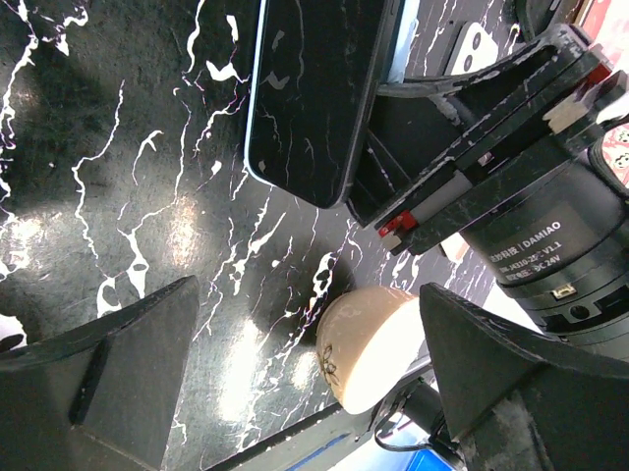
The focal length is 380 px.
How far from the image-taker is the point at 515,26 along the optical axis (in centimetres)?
37.5

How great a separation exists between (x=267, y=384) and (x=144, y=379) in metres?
0.25

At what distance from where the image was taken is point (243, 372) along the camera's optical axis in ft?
0.99

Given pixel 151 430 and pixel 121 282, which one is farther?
pixel 121 282

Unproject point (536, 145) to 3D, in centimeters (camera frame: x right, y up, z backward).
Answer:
(6.9, 2.9, -11.8)

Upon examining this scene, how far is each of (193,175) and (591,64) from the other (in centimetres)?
16.9

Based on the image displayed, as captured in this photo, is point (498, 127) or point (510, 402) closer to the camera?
point (510, 402)

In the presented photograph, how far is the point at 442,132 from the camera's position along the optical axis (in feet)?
0.49

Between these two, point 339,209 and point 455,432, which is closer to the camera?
point 455,432

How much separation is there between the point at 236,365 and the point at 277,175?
0.16m

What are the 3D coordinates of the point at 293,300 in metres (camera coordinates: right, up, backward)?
(-0.018, -0.049, -0.308)

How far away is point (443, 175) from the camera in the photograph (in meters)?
0.14

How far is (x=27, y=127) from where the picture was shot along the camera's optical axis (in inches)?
5.54

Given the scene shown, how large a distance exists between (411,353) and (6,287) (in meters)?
0.32

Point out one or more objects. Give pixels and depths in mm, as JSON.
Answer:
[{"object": "phone", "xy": [314, 98], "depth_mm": 170}, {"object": "pale bowl", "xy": [369, 343], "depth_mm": 288}]

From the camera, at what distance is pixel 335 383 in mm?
304

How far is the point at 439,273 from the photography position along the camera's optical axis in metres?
0.52

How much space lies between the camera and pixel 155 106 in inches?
6.69
